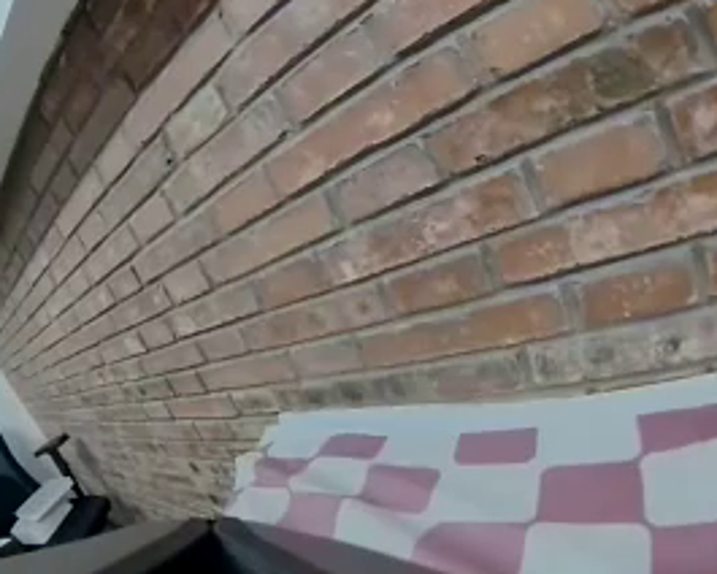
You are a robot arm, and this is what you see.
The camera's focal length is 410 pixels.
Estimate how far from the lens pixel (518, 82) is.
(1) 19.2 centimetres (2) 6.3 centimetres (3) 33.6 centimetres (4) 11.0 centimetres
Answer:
3
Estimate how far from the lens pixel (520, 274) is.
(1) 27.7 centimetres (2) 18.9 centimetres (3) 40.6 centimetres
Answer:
3
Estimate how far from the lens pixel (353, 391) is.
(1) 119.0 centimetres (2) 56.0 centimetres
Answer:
2
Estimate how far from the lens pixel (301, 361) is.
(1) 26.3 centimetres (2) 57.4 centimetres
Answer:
2
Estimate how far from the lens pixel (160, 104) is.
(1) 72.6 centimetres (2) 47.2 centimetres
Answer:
2
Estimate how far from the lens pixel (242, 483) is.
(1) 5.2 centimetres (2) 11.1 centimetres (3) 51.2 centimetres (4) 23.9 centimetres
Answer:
3
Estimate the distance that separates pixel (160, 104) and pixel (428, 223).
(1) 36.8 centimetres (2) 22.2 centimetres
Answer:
1
